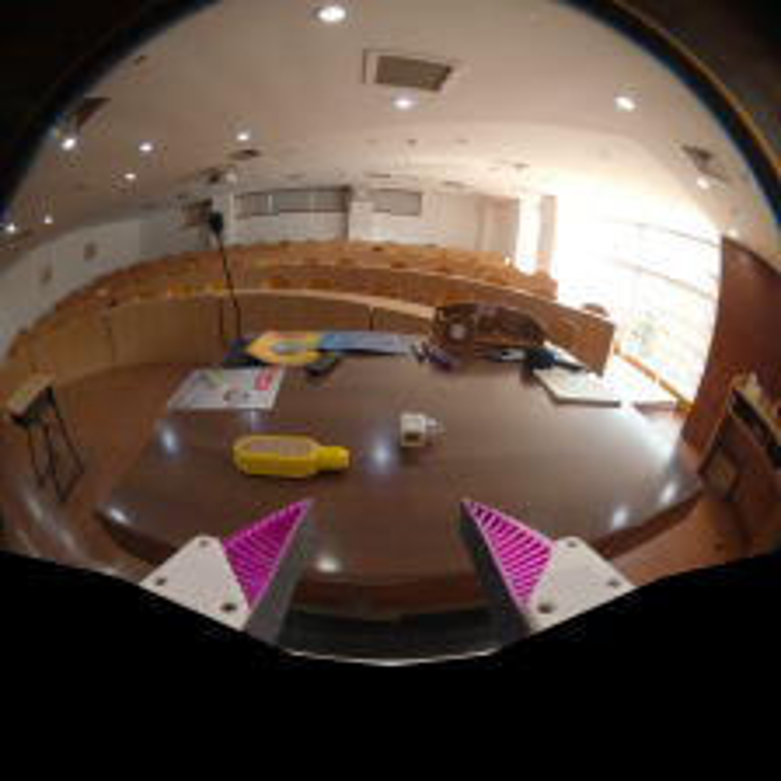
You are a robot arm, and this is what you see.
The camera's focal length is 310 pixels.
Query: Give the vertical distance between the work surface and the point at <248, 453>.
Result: Around 38 mm
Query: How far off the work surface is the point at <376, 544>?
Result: Around 0 mm
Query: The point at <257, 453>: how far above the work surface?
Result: Around 39 mm
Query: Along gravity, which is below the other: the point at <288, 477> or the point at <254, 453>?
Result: The point at <288, 477>
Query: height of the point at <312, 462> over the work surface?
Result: Around 29 mm
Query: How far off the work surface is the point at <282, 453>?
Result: Around 36 mm
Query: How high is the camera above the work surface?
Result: Around 331 mm
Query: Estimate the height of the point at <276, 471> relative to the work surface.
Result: Around 16 mm
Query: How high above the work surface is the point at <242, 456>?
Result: Around 35 mm
